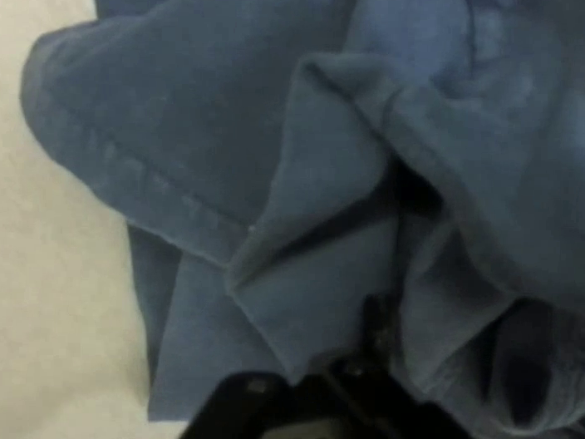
The spot at (163, 424) — depth?
[A] 10.4 centimetres
[B] 20.8 centimetres
[C] 41.6 centimetres
[D] 5.2 centimetres
[B]

Compute the norm of the vector from the spot at (163, 424) to the shirt located at (205, 131).
[A] 10.6 centimetres
[B] 7.4 centimetres
[A]

farther from camera: the spot at (186, 436) or the shirt located at (205, 131)?
[A] the spot at (186, 436)
[B] the shirt located at (205, 131)
[B]

